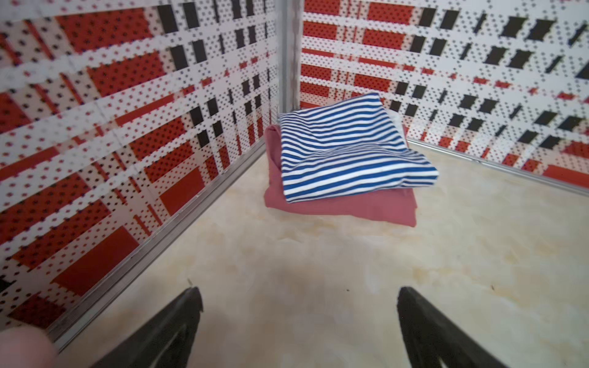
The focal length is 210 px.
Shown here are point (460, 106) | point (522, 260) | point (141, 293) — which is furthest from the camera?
point (460, 106)

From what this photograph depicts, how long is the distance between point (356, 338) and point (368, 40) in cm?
40.7

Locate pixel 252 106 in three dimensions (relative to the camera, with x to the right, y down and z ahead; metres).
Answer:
(-0.083, -0.132, 0.385)

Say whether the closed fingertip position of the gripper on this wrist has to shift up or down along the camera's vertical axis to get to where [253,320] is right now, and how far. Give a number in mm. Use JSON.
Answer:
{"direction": "down", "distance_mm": 63}

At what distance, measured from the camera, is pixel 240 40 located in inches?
12.11

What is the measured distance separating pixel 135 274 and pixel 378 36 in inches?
18.12

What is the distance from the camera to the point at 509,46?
29.8 centimetres

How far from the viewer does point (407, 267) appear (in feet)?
0.71

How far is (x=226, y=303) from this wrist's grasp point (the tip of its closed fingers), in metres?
0.13

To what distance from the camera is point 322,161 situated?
10.00 inches

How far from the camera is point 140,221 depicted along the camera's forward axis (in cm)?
26.2

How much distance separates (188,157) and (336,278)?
24.7 cm

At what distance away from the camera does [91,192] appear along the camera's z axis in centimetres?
20.4

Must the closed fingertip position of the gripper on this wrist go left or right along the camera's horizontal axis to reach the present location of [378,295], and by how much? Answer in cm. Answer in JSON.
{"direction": "right", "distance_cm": 7.8}

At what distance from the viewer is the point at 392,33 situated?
1.121 feet

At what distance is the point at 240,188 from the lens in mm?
287

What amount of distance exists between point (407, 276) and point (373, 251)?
3.8 centimetres

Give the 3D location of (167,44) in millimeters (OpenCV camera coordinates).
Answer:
(-138, -138, 220)

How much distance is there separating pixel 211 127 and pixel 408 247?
30.6 cm

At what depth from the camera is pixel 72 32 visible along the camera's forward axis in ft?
0.52

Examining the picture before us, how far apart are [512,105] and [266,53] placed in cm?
41.8

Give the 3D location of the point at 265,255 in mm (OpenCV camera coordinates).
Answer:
(-33, 73, 221)

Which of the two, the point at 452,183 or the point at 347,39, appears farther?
the point at 347,39

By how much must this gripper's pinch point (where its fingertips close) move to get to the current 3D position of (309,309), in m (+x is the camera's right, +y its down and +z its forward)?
(0.012, 0.058, 0.092)

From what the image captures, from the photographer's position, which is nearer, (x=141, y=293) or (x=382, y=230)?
(x=141, y=293)

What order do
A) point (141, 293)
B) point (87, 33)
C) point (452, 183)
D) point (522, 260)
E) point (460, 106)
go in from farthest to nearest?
point (460, 106) > point (452, 183) > point (522, 260) > point (141, 293) > point (87, 33)
